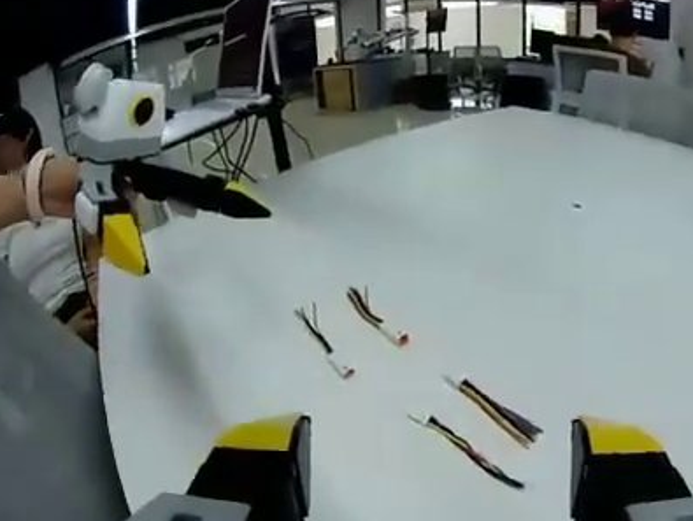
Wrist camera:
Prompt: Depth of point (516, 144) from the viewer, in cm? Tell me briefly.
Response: Looking through the camera, point (516, 144) is about 68.5 centimeters away.

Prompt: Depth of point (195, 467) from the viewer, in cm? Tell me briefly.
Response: Looking through the camera, point (195, 467) is about 22.0 centimeters away.

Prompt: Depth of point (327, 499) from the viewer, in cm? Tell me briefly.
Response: Looking through the camera, point (327, 499) is about 19.2 centimeters away.

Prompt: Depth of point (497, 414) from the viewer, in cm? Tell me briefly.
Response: Looking through the camera, point (497, 414) is about 21.6 centimeters away.

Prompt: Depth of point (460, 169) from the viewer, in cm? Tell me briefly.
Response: Looking through the camera, point (460, 169) is about 59.5 centimeters away.

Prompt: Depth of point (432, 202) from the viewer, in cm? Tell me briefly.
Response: Looking through the camera, point (432, 202) is about 49.9 centimeters away.

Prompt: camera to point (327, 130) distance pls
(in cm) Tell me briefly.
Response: Measured from the camera, point (327, 130) is 373.9 centimeters away.

